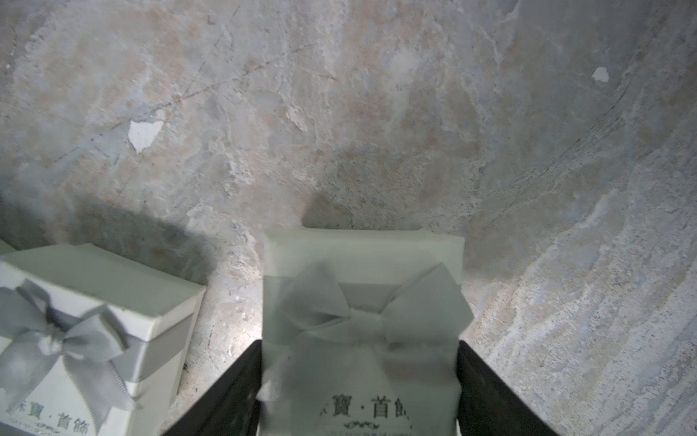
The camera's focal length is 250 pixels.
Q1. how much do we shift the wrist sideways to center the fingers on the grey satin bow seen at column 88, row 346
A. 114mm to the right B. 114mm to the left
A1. B.

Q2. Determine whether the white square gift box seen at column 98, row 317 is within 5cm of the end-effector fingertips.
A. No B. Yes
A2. A.

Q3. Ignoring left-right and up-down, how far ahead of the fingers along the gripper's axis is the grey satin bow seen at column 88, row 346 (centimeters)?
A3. 0.6cm

